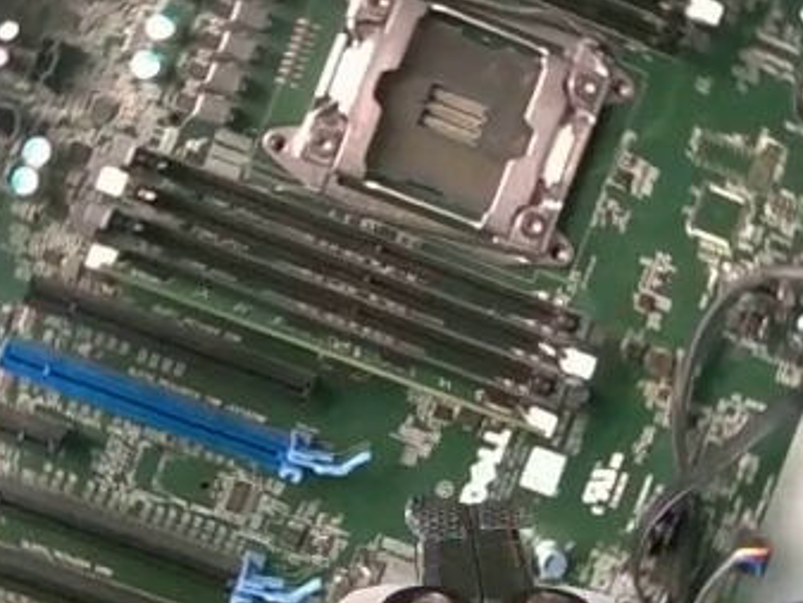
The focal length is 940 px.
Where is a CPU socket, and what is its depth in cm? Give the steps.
Position in the image: (453, 113)
Edges: (324, 68), (579, 161)
Apparent size = √((579 − 324)² + (161 − 68)²) = 271 px
Actual size ≈ 8.5 cm
Depth = focal length × actual size / apparent size = 940 × 8.5 / 271 = 29.5 cm
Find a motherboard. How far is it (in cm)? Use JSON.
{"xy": [368, 156], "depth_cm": 29.2}
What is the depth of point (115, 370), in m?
0.29
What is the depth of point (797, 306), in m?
0.30
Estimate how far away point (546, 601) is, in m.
0.10
